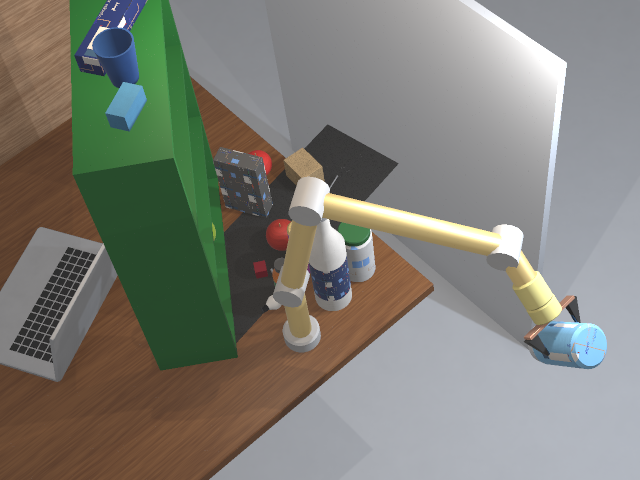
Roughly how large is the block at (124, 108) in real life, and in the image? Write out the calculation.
Physical size ≈ 7.8 cm
Endpoints: (114, 127), (138, 85)
Size in the image = √((138 - 114)² + (127 - 85)²) = 48 px
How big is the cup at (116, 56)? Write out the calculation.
Physical size ≈ 8.7 cm
Endpoints: (109, 28), (122, 81)
Size in the image = √((122 - 109)² + (81 - 28)²) = 55 px
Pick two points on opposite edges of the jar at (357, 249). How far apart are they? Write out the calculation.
Physical size ≈ 5.4 cm
Endpoints: (346, 253), (372, 246)
Size in the image = √((372 - 346)² + (253 - 246)²) = 27 px
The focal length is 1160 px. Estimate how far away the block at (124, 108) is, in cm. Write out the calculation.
Distance from the camera = focal length × physical size / size in the image = 1160 × 7.8 / 48 = 188.5 cm
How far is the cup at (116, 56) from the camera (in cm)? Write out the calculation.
Distance from the camera = focal length × physical size / size in the image = 1160 × 8.7 / 55 = 183.5 cm
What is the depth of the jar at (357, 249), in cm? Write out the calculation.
Distance from the camera = focal length × physical size / size in the image = 1160 × 5.4 / 27 = 232.0 cm
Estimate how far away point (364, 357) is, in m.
3.07
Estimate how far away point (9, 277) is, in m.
2.48
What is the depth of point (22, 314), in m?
2.42
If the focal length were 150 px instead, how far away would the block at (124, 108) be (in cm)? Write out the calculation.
Distance from the camera = focal length × physical size / size in the image = 150 × 7.8 / 48 = 24.4 cm
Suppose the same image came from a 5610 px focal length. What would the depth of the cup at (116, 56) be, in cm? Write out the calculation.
Distance from the camera = focal length × physical size / size in the image = 5610 × 8.7 / 55 = 887.4 cm
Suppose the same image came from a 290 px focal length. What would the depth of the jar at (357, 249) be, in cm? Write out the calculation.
Distance from the camera = focal length × physical size / size in the image = 290 × 5.4 / 27 = 58.0 cm
